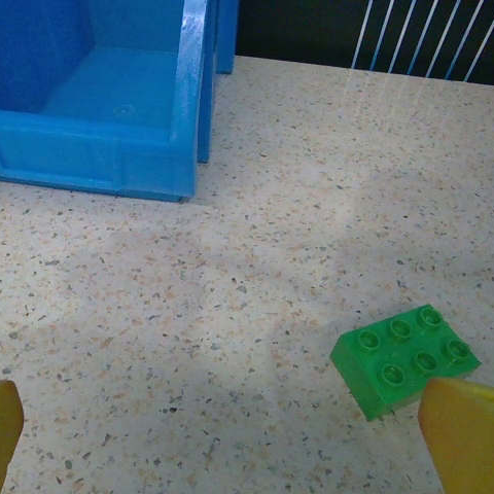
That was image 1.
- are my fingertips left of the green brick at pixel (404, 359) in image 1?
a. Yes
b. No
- a
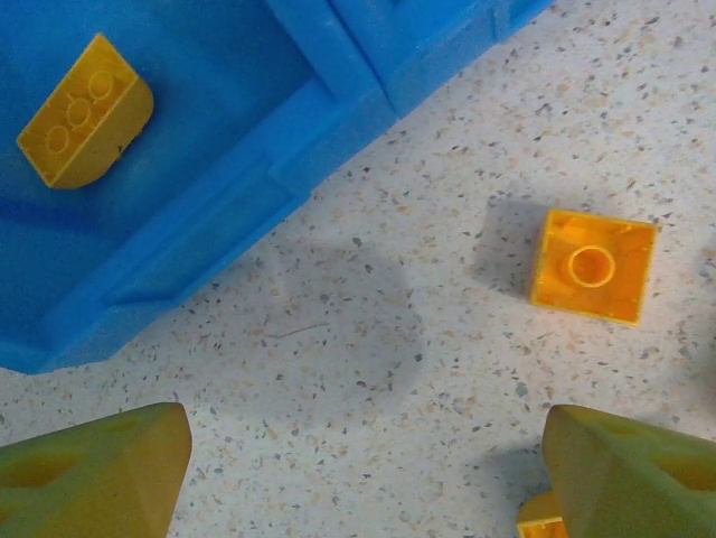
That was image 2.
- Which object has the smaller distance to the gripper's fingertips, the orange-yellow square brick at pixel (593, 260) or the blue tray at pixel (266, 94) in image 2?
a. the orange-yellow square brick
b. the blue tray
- a
